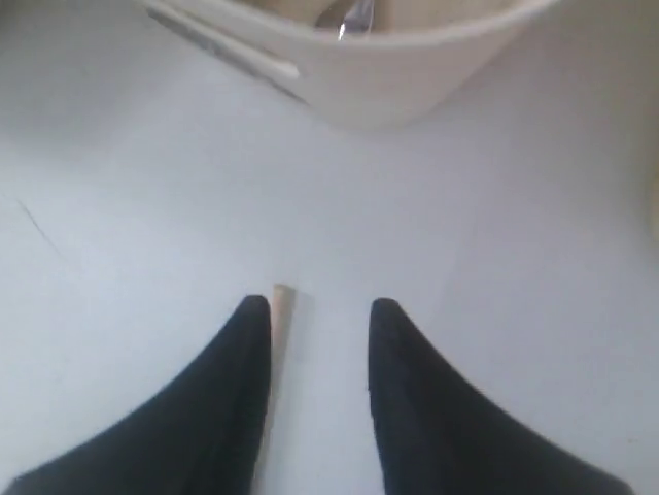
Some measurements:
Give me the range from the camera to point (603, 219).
The depth is 22.9 centimetres.

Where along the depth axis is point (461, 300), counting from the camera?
22.8 centimetres from the camera.

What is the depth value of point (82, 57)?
Point (82, 57) sits about 25.2 centimetres away.

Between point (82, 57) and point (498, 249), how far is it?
I'd say 22.0 centimetres.

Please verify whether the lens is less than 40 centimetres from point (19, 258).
Yes

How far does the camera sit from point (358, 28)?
24.2 centimetres, roughly.

